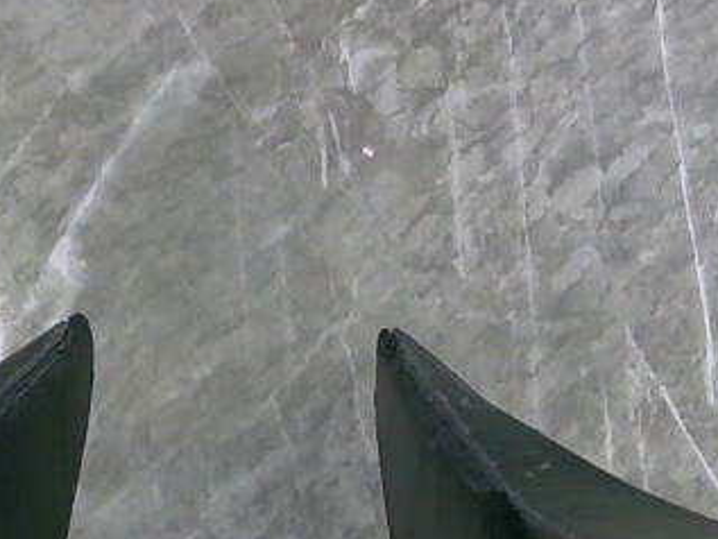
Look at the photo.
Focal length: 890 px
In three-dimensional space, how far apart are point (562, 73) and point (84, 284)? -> roughly 21.2 centimeters
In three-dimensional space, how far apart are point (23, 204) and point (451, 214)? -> roughly 16.0 centimeters
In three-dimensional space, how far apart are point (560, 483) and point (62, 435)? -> roughly 7.6 centimeters
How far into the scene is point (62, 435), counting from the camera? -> roughly 12.9 centimeters
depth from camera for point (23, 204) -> roughly 29.7 centimeters
